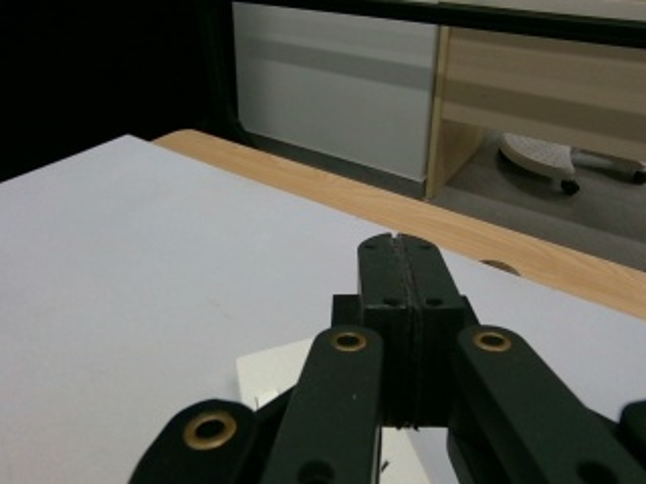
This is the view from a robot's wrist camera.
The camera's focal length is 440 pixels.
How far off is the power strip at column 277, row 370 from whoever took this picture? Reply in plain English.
Looking through the camera, the power strip at column 277, row 370 is about 0.283 meters away.
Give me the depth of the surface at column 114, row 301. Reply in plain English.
The camera's distance to the surface at column 114, row 301 comes out to 0.378 meters.
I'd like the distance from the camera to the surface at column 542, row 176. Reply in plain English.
Looking through the camera, the surface at column 542, row 176 is about 1.770 meters away.
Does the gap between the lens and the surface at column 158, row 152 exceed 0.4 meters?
Yep.
